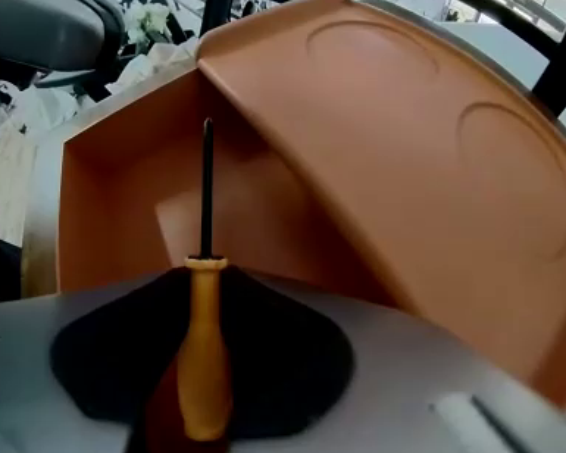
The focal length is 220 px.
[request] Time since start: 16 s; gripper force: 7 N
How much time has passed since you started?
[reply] 16 s
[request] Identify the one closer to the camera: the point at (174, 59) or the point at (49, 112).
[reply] the point at (174, 59)
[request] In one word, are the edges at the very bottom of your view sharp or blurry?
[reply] Blurry
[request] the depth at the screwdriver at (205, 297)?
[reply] 106 mm
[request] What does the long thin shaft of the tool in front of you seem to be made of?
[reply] Dark metal
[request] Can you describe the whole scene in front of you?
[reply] A screwdriver with a yellow-orange handle points away from the camera, with dark rounded shapes on either side of its handle. Beyond it is an open orange-brown container with a broad panel of the same colour slanting across the right. The background at the top is cluttered, with black and white items.
